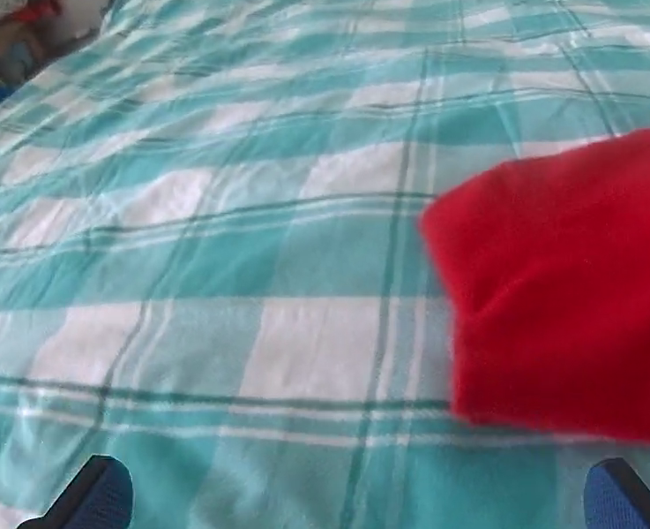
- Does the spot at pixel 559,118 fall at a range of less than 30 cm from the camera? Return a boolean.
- false
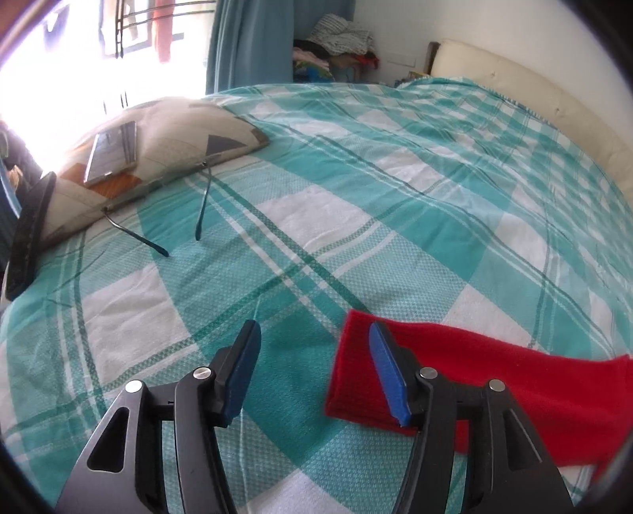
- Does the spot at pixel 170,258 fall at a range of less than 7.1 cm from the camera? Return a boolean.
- false
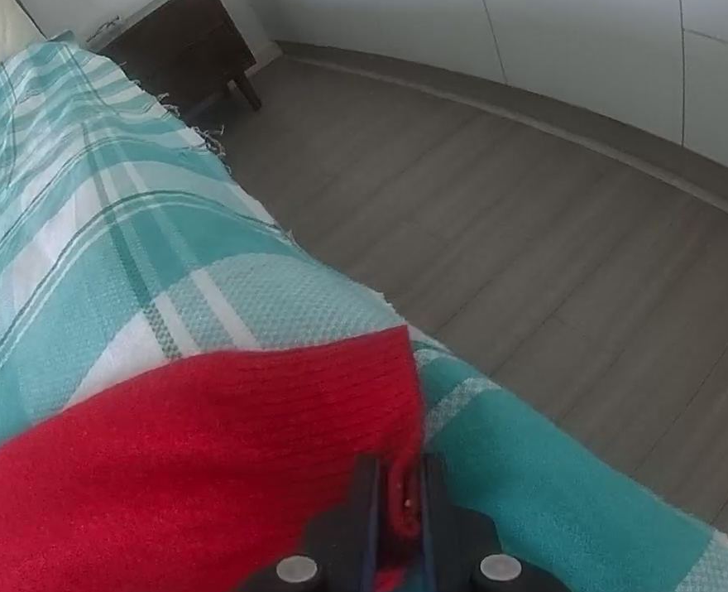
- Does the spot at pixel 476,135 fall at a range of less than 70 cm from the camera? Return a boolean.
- false
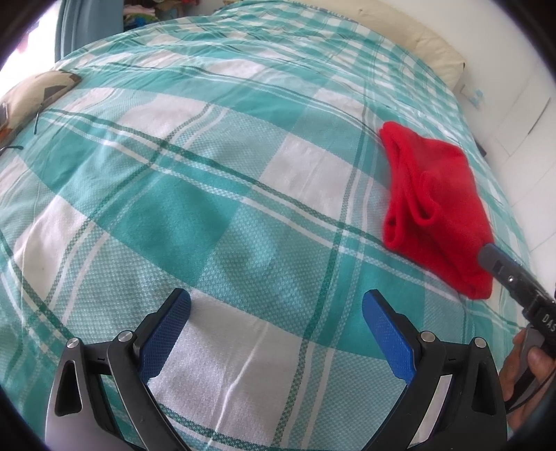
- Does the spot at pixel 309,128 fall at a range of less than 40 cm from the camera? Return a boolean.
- true
